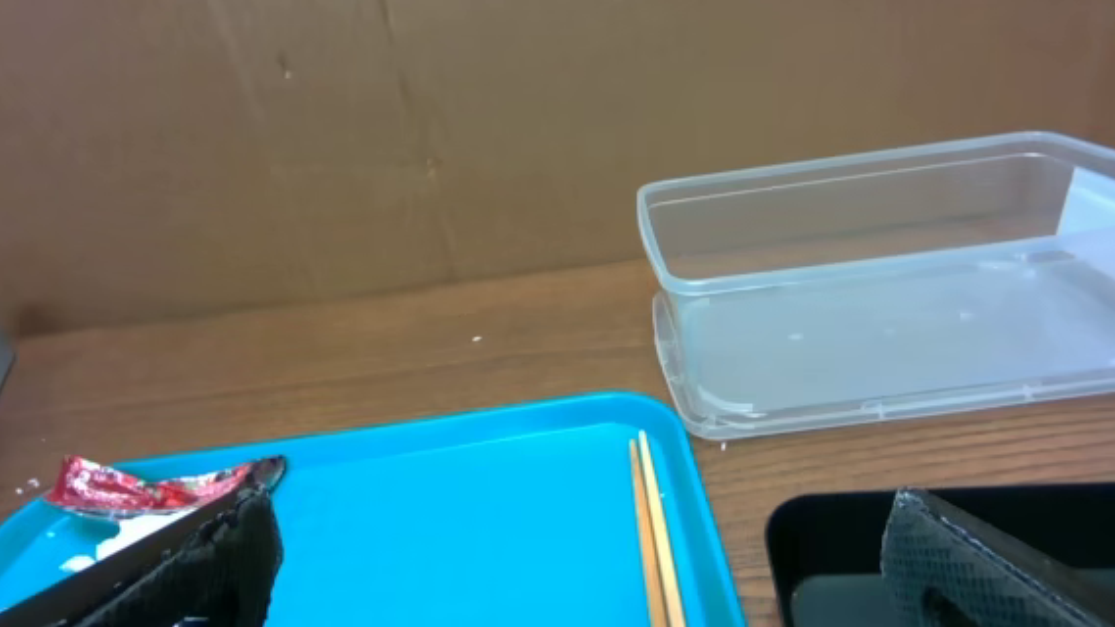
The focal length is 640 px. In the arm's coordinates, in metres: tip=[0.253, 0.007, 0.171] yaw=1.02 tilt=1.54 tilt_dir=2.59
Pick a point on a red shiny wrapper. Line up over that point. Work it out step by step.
Red shiny wrapper: pixel (98, 492)
Where the gripper would land: below the picture
Gap right in the picture ≈ -0.308 m
Gap up in the picture ≈ 0.206 m
Picture right, in the arm's axes = (cos(yaw), sin(yaw)) = (cos(1.02), sin(1.02)) = (0.523, 0.852)
Picture up, in the arm's axes = (-sin(yaw), cos(yaw)) = (-0.852, 0.523)
Move = gap right × picture right + gap up × picture up = -0.308 × (0.523, 0.852) + 0.206 × (-0.852, 0.523) = (-0.337, -0.155) m
Target = tip + move = (0.253, 0.007) + (-0.337, -0.155) = (-0.084, -0.148) m
Length of the move = √((-0.337)² + (-0.155)²) = 0.371 m
Lined up before the move (within 0.02 m)? 0.371 ≥ 0.02, so no
